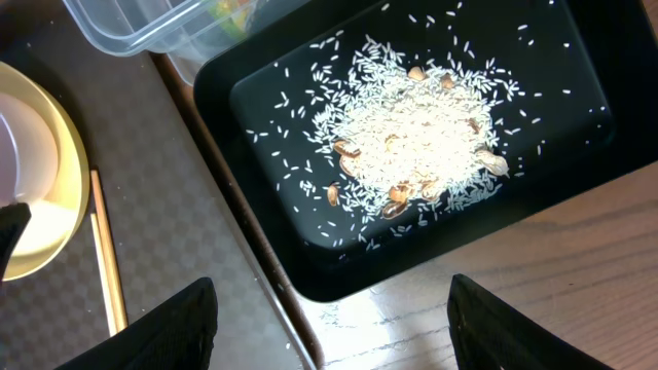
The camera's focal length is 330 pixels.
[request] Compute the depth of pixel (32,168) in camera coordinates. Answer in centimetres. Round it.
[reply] About 24 cm.
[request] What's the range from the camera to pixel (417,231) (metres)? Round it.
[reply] About 0.26 m.
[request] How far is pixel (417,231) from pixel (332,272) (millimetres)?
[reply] About 76 mm.
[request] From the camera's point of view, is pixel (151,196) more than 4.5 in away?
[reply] Yes.
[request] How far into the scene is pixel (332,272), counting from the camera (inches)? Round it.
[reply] About 11 in.
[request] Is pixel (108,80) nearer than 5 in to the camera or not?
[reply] No.
